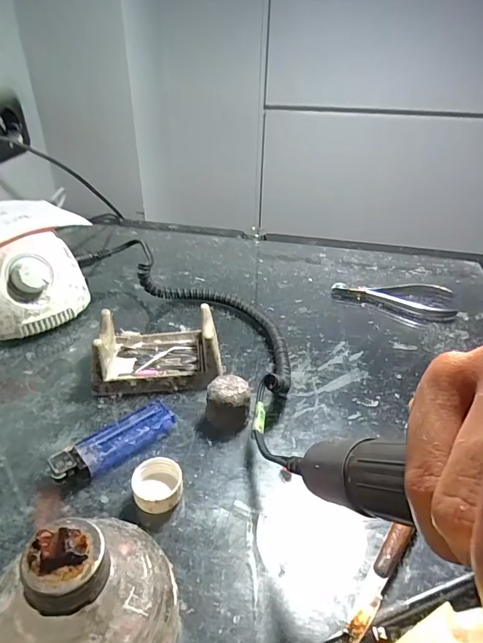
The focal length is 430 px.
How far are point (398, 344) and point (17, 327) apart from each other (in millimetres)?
335

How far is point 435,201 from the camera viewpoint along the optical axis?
0.838 metres

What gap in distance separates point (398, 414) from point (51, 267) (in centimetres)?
31.6

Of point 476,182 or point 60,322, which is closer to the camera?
point 60,322

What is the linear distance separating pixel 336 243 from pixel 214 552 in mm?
440

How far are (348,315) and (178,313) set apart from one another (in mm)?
170

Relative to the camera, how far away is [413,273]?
50.4 cm

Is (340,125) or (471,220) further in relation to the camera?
(471,220)

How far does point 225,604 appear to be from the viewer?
210 mm

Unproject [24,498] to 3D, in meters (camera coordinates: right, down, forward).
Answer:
(-0.130, 0.106, 0.256)

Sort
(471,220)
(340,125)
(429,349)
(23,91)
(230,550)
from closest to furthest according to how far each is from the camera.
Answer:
(230,550)
(429,349)
(23,91)
(340,125)
(471,220)

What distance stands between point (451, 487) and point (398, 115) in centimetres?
70.8

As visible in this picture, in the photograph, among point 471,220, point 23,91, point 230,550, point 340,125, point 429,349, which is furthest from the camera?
point 471,220

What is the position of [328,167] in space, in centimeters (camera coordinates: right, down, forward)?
(17.2, -30.5, 85.0)

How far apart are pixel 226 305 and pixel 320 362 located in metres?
0.117

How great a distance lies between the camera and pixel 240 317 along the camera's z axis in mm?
421

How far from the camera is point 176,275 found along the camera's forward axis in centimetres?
48.7

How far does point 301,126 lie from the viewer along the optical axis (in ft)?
2.404

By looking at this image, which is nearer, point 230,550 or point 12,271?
point 230,550

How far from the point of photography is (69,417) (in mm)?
309

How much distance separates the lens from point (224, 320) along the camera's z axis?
1.374 ft

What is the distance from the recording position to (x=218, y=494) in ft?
0.857

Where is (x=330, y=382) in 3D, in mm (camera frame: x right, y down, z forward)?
(72, 49, 346)
